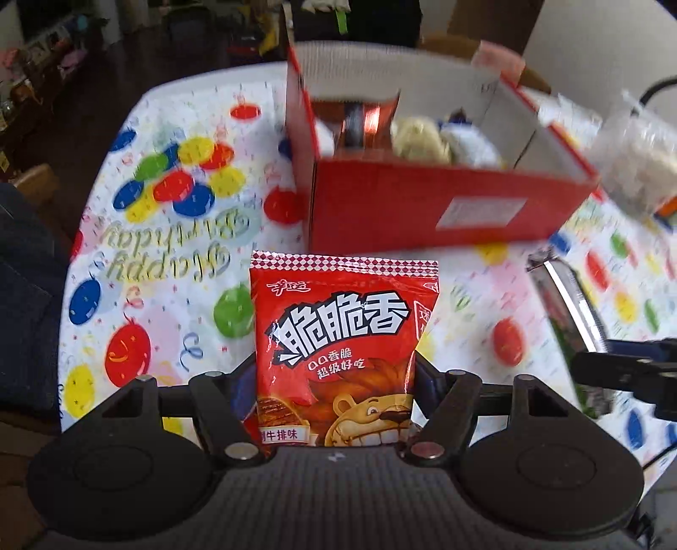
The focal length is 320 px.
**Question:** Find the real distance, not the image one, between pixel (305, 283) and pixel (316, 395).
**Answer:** 2.0 inches

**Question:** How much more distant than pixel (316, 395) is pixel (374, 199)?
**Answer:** 3.0 inches

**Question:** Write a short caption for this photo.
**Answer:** A robot gripper holds a snack packet over a table with a festive cloth.

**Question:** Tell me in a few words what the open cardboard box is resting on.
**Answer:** On the covered table

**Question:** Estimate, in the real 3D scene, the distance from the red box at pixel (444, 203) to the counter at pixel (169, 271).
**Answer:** 8.9 inches

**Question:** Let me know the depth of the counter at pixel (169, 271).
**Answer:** 9.5 inches

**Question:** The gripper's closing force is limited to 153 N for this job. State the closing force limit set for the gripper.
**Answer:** The gripper's closing force is limited to 153 N.

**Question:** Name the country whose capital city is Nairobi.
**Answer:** Nairobi is the capital of Kenya.

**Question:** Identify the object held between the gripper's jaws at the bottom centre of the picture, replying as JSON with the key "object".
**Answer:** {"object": "red snack bag"}

